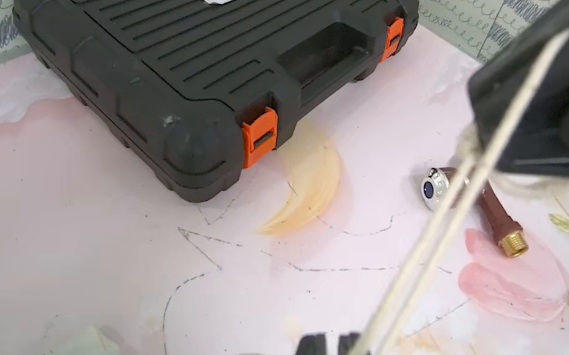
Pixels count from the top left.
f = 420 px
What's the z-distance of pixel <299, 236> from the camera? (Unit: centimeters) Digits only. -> 37.4
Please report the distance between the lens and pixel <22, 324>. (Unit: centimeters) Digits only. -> 31.9
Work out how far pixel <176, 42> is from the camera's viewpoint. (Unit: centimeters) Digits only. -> 38.1
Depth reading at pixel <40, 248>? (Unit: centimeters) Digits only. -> 34.9
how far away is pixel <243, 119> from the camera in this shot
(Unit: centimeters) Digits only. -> 34.9
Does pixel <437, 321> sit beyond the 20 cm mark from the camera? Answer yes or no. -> yes
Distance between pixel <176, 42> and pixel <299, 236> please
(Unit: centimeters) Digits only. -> 19.7
